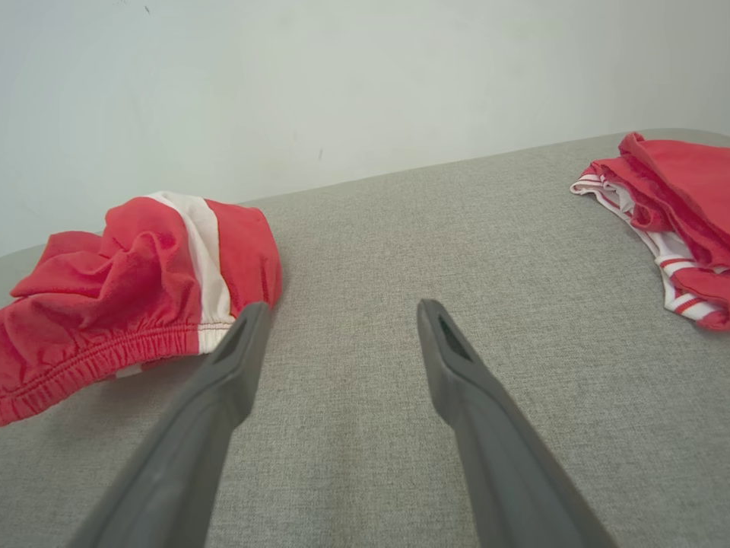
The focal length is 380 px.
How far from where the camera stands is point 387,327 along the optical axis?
22.1cm

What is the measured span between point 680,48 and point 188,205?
25.88 inches

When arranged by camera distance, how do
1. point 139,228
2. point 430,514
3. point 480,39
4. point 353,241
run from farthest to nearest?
1. point 480,39
2. point 353,241
3. point 139,228
4. point 430,514

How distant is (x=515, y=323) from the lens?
0.205m

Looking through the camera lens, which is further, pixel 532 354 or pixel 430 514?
pixel 532 354

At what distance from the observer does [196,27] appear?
0.524 m

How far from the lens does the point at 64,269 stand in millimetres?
189

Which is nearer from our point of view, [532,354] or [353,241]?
[532,354]

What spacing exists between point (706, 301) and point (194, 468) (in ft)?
0.765

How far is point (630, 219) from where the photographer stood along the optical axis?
0.259m

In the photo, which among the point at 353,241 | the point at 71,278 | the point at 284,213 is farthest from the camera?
the point at 284,213

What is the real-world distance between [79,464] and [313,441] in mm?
136

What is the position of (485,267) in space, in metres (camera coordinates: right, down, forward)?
(0.079, -0.004, 0.247)

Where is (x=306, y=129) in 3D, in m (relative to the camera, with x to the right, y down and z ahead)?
(-0.092, -0.223, 0.592)

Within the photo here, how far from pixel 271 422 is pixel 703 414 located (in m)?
0.195

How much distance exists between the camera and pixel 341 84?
55.6 cm

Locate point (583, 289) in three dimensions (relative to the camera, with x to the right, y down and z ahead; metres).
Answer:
(0.126, 0.009, 0.215)

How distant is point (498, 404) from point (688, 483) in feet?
0.404

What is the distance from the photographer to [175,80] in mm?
559

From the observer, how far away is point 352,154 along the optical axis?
61.0 cm

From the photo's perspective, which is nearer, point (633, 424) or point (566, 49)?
point (633, 424)

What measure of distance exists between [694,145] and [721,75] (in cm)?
40.1

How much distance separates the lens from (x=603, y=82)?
0.538 meters
